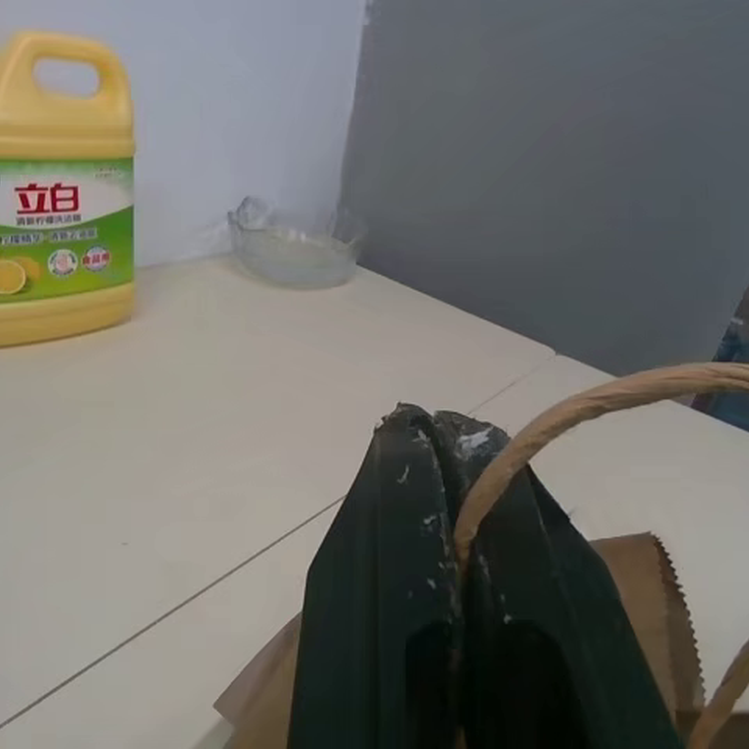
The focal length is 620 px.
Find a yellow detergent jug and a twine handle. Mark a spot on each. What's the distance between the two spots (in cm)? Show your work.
Yellow detergent jug: pixel (19, 186), depth: about 42.3 cm
Twine handle: pixel (662, 390), depth: about 6.7 cm
Gap across the image: about 31.2 cm
Depth gap = 42.3 - 6.7 = 35.6 cm
Total distance = sqrt(gap across the image^2 + depth gap^2) = sqrt(31.2^2 + 35.6^2) = 47.3 cm
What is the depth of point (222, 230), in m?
0.74
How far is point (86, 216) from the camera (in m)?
0.47
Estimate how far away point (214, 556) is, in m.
0.33
